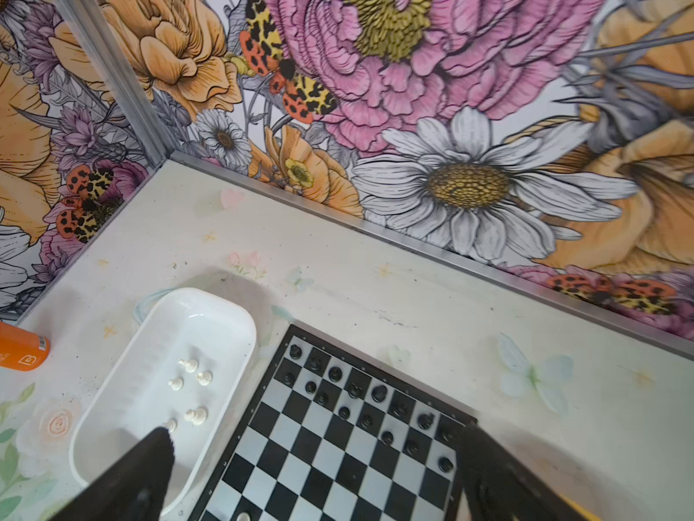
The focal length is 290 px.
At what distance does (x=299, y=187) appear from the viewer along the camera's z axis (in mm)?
599

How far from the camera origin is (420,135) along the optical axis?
40.8 cm

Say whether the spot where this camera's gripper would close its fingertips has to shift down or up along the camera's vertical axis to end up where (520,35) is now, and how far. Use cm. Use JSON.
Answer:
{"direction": "up", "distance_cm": 24.6}

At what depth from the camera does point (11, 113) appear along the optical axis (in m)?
0.400

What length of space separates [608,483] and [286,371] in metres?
0.424

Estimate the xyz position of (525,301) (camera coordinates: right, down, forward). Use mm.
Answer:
(281, 64, 498)

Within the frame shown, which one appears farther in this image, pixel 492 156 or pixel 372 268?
pixel 372 268

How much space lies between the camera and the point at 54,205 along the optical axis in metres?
0.487

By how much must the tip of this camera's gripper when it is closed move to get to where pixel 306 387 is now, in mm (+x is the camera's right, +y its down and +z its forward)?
(-46, 110, 303)

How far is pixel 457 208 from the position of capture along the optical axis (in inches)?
18.82

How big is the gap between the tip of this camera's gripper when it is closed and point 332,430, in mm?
324

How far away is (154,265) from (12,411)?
10.93 inches

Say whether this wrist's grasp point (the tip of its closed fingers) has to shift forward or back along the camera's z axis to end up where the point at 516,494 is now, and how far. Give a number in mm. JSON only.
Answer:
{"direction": "back", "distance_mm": 23}

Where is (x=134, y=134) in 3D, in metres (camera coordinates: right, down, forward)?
(-0.461, -0.253, 0.596)

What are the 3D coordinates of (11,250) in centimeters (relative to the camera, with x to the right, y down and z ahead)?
(-57.7, -1.7, 44.2)

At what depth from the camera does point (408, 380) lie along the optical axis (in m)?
0.428

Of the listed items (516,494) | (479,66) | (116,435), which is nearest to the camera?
(516,494)

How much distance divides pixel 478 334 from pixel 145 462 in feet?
1.558

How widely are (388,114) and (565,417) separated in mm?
447

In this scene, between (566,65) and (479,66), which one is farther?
(479,66)

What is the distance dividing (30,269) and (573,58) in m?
0.825

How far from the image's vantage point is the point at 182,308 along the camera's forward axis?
430 mm

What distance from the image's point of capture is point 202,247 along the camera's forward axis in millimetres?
519

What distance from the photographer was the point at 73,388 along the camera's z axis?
0.391 m

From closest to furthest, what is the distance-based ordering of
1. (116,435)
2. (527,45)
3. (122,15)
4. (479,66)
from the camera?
(527,45) → (479,66) → (116,435) → (122,15)

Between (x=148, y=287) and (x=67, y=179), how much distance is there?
10.01 inches

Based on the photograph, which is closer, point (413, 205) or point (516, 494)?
point (516, 494)
